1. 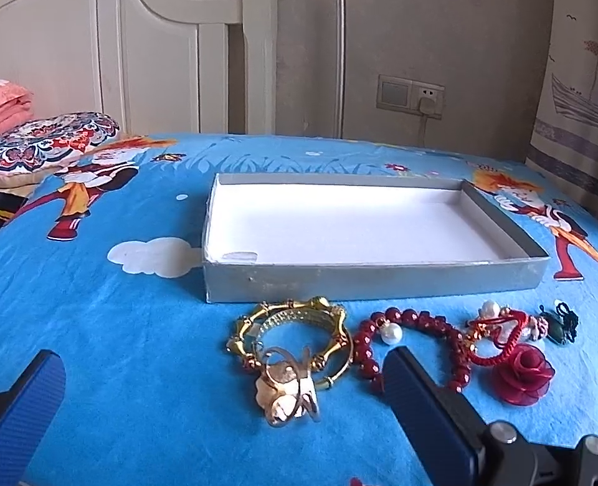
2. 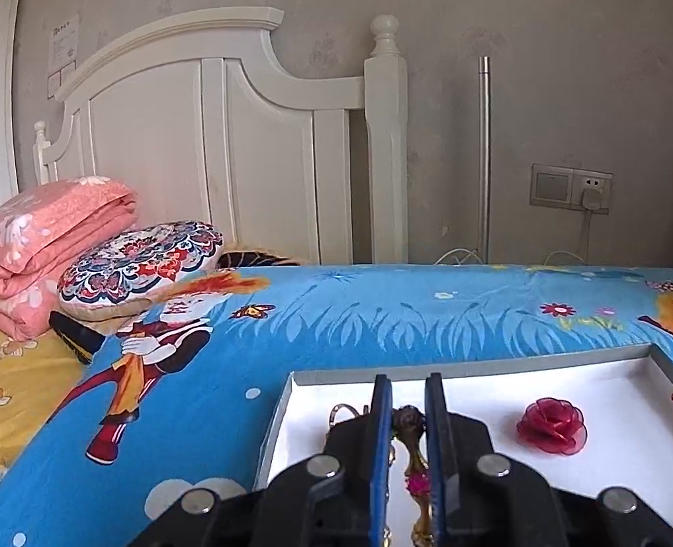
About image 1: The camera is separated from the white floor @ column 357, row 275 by 26.0 centimetres.
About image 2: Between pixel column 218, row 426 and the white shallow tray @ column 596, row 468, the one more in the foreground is the white shallow tray @ column 596, row 468.
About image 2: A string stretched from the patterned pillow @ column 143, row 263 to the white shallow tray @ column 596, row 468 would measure 72.6 centimetres.
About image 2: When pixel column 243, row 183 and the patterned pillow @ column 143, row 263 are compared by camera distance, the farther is pixel column 243, row 183.
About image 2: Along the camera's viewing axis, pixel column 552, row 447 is 21.2 centimetres out.
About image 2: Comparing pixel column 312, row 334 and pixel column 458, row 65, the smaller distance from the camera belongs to pixel column 312, row 334.
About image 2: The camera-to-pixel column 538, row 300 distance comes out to 41.7 centimetres.
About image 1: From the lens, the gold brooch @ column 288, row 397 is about 18.2 centimetres away.
